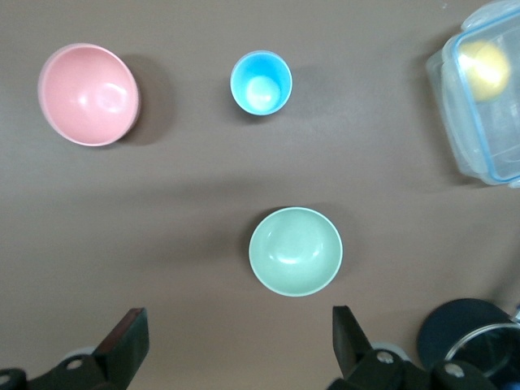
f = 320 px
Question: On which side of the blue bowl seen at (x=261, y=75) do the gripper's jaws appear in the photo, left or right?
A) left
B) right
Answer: A

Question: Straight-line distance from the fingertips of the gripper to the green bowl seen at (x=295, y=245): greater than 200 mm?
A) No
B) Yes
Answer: B

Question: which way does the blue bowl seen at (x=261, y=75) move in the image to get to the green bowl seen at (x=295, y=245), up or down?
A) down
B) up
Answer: A

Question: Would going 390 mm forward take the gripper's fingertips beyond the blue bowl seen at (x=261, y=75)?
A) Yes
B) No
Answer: A

